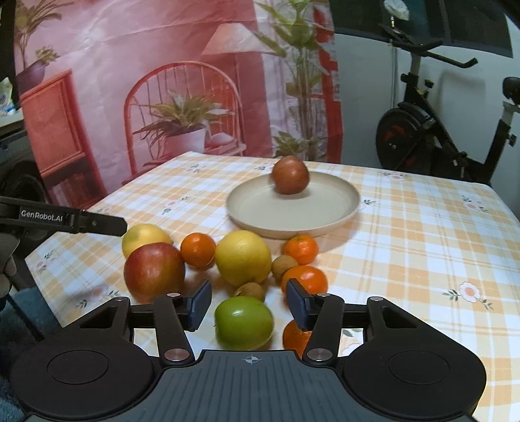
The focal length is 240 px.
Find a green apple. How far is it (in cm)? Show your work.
Location: (244, 323)
Edges: (214, 323), (274, 323)
Size in pixels = 274 - 214 = 60 px
Physical size ≈ 4.2 cm
Depth = focal length · physical size / size in pixels = 240 · 4.2 / 60 = 16.8 cm
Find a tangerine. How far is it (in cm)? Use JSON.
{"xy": [296, 338], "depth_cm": 15.9}
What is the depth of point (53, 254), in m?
0.352
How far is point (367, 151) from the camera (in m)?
1.451
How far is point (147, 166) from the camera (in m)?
0.760
